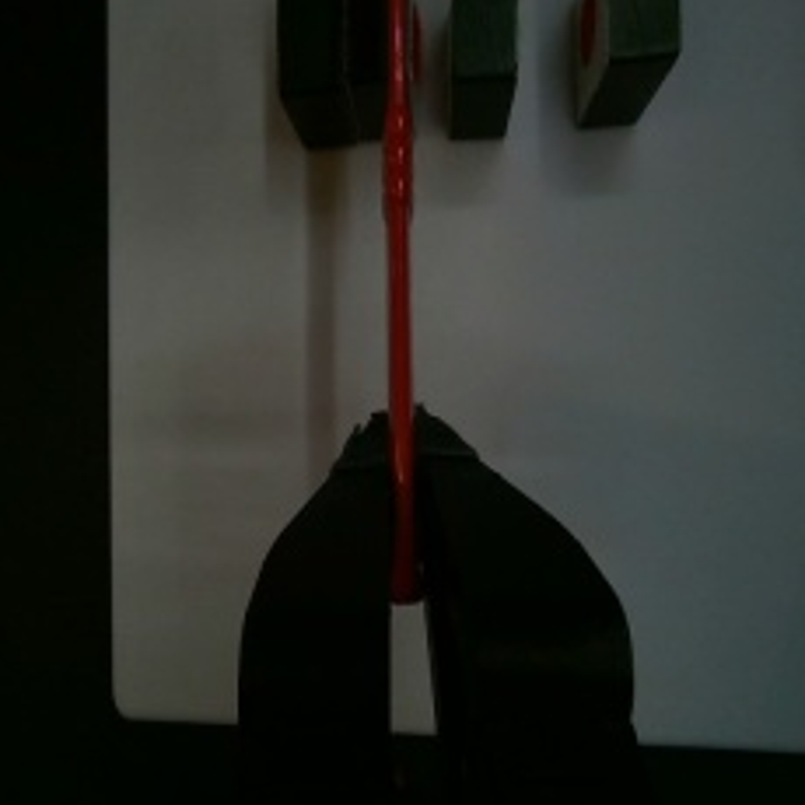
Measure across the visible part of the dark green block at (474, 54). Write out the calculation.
Real span ≈ 1.9 cm
Endpoints: (449, 54), (516, 54)
Apparent span = 516 - 449 = 67 px
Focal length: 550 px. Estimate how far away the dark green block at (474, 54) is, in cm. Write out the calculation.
Distance from the camera = focal length * real span / apparent span = 550 * 1.9 / 67 = 15.6 cm
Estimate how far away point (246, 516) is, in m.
0.195
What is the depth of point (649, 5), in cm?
14.9
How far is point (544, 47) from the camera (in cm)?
18.6
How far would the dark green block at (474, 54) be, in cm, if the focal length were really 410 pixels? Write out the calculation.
Distance from the camera = focal length * real span / apparent span = 410 * 1.9 / 67 = 11.6 cm
